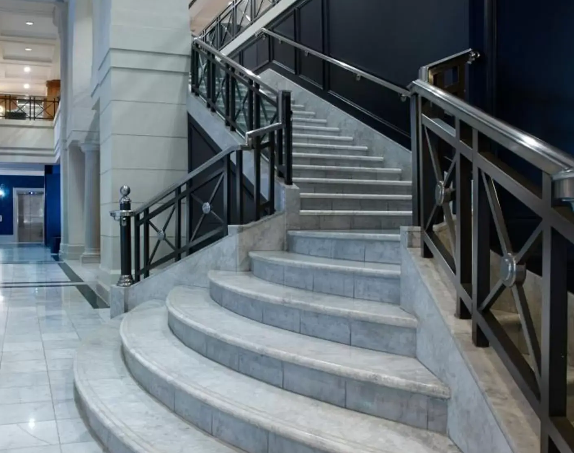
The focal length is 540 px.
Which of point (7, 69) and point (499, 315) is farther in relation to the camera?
point (7, 69)

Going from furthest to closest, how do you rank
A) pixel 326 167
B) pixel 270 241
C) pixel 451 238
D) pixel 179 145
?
pixel 179 145, pixel 326 167, pixel 270 241, pixel 451 238

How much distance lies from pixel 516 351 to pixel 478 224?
459 mm

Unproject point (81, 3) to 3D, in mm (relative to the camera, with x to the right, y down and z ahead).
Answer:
(-4153, -4473, 10443)

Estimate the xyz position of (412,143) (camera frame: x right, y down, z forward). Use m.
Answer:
(0.57, -0.40, 2.80)

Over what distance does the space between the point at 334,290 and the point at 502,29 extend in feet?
5.46

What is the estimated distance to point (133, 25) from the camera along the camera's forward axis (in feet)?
21.5

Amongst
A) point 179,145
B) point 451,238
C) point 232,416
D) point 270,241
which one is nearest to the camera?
point 232,416

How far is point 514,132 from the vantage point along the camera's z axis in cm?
179

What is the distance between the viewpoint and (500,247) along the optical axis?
8.02ft

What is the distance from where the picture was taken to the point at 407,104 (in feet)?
19.6

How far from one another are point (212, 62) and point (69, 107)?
5.30 metres

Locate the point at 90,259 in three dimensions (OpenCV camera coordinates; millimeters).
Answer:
(-3934, 658, 10128)

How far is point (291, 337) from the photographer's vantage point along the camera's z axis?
268 centimetres

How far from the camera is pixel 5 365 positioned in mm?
3632

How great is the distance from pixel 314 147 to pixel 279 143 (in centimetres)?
143

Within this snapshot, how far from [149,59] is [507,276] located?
5841mm

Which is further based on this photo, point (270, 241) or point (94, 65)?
point (94, 65)

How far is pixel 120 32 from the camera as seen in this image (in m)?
6.46

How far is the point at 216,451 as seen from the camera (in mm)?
2138

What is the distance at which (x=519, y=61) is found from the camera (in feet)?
10.3

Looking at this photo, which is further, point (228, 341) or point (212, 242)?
point (212, 242)

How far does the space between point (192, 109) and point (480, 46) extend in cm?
402
